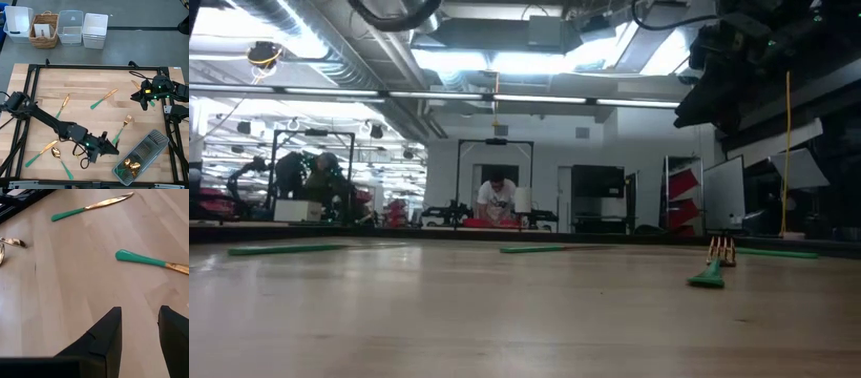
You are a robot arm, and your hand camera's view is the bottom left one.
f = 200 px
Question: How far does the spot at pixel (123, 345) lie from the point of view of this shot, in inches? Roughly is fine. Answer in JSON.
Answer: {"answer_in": 11}

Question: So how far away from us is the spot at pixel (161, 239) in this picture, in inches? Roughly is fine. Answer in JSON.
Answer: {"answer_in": 14}

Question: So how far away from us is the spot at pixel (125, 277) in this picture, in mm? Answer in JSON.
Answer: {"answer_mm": 342}

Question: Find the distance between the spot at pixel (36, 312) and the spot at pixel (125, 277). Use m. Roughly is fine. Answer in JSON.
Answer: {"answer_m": 0.19}

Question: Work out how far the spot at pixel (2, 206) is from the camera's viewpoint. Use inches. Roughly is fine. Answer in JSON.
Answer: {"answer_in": 27}

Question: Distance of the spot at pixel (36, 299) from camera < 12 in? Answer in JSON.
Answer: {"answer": false}

